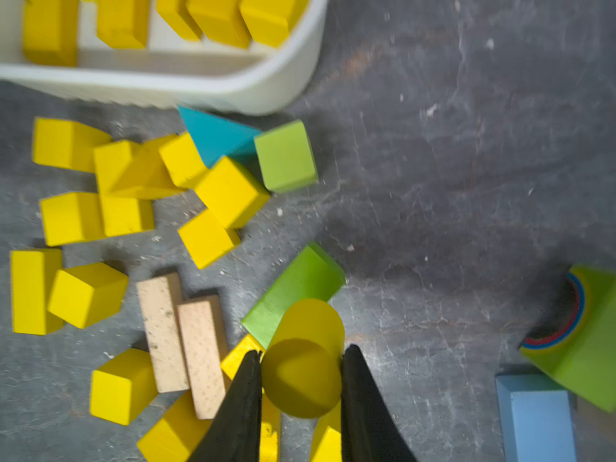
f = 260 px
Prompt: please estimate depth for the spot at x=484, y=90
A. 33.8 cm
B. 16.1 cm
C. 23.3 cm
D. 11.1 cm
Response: B

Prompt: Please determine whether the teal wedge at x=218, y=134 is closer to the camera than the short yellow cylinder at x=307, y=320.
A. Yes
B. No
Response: B

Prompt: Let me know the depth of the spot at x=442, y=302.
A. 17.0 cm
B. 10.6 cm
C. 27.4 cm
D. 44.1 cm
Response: A

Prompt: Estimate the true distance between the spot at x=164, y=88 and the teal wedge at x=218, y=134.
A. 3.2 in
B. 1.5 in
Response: B

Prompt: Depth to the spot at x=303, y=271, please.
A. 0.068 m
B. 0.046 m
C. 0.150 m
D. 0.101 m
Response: C

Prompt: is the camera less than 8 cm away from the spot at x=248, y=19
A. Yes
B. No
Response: B

